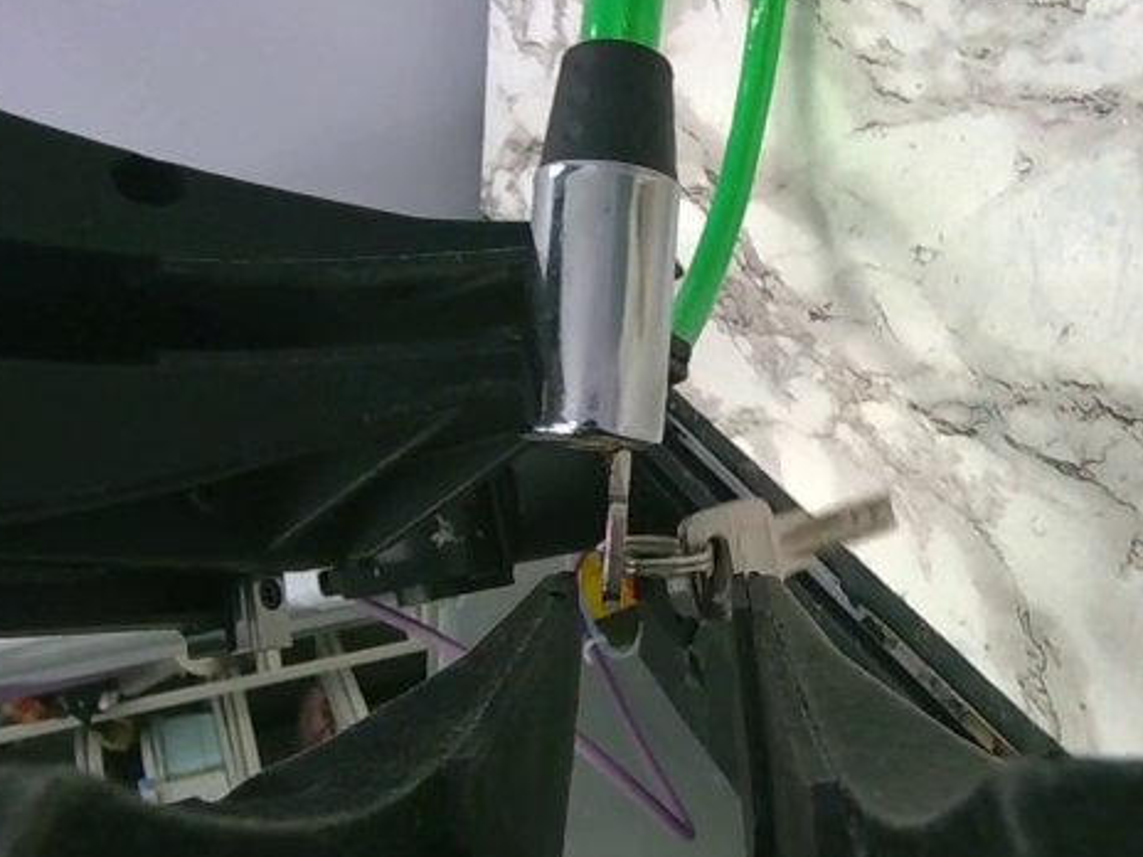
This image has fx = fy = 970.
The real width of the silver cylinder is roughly 2 centimeters.
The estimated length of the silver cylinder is 4 centimeters.
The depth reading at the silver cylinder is 13 centimeters.
